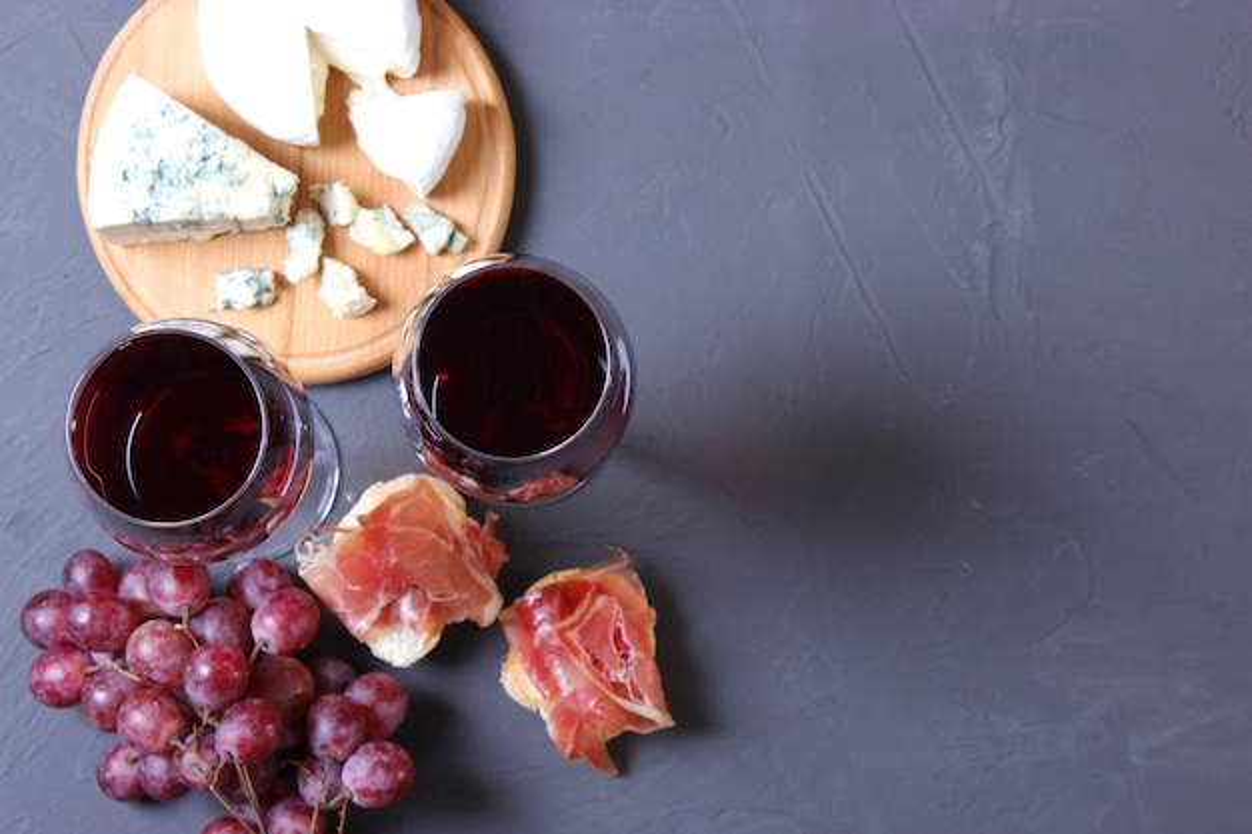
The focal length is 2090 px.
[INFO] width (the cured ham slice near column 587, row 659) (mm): 67
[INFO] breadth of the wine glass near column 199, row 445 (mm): 93
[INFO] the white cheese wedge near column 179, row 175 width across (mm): 56
